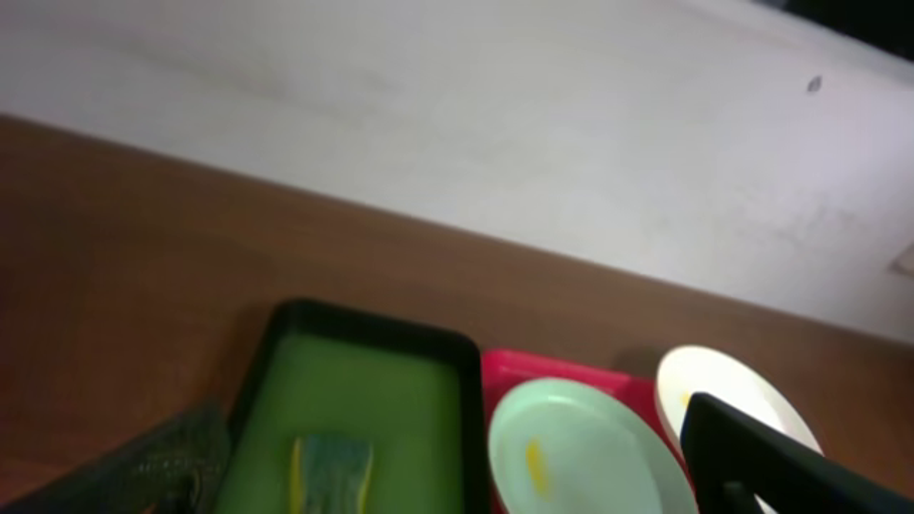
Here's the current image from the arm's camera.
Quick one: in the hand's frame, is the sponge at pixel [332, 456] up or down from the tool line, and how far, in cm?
down by 19.1 cm
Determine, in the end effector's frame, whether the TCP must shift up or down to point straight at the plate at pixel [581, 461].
down
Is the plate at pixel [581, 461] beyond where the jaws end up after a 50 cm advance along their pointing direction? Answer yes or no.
no
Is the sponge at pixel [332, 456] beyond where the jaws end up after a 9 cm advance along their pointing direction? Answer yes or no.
yes
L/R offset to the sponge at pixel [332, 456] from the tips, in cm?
left by 8.7 cm
